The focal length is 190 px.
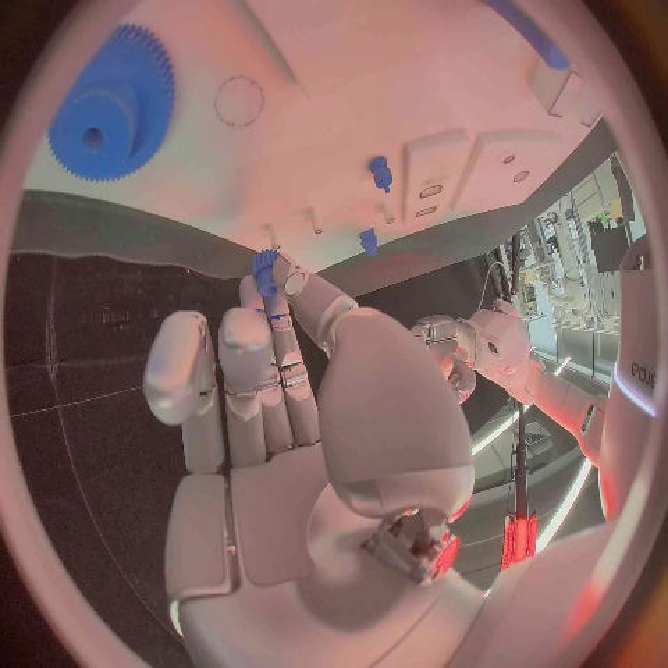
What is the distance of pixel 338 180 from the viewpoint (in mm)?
129

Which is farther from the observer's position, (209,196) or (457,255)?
(457,255)

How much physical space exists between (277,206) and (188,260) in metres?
0.113

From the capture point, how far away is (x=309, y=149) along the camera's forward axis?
9.6cm

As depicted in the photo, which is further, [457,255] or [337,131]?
[457,255]

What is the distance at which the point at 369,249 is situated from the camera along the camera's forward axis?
22.3cm

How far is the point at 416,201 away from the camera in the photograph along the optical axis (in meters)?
0.161

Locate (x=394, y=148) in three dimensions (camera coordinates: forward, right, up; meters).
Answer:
(0.104, 0.047, 0.107)

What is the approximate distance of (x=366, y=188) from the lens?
0.479 feet

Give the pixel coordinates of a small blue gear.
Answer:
[266,265]

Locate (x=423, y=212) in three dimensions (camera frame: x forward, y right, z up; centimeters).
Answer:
(18.4, 11.0, 11.3)

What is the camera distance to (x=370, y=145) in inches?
3.97

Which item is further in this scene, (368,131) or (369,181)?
(369,181)

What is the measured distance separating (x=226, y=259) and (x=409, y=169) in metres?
0.200

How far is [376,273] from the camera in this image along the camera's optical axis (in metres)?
0.450

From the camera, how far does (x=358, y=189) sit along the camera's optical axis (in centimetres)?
14.6

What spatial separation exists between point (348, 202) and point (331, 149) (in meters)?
0.064

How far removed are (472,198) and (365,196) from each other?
13.9cm
